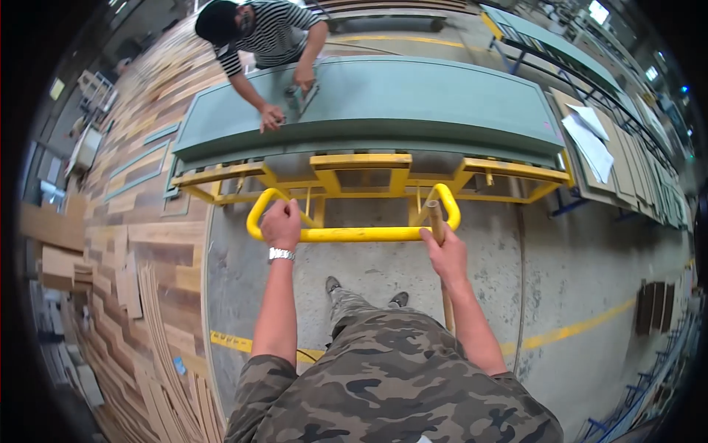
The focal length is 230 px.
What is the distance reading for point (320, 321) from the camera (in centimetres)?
140.0

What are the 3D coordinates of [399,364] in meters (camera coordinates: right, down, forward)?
(0.047, 0.186, 0.285)

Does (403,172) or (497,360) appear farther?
(403,172)

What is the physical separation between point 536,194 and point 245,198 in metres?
2.056

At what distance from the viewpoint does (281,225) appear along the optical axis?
18.97 inches

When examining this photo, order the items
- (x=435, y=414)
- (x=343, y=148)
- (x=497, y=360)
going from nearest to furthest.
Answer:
(x=435, y=414)
(x=497, y=360)
(x=343, y=148)

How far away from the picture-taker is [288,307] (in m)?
0.427

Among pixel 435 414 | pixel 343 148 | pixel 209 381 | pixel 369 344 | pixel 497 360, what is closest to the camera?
pixel 435 414

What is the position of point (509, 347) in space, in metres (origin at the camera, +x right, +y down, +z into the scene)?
(1.055, 0.832, 1.273)

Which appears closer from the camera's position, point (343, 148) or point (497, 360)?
point (497, 360)

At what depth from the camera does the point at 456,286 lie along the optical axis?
43.2 cm

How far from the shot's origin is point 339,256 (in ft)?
4.840

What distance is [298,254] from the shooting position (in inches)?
57.52

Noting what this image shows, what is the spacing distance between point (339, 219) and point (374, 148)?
2.289 ft

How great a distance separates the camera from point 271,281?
1.443 feet

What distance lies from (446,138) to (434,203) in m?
0.674

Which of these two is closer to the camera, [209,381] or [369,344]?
[369,344]

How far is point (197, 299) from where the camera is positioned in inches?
55.11

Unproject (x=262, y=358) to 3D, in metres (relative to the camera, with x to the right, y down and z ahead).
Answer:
(-0.174, 0.208, 0.309)

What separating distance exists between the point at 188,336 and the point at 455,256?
83.17 inches

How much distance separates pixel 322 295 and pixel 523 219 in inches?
61.63

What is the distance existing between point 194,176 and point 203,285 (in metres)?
0.935

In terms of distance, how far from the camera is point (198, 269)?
1449mm
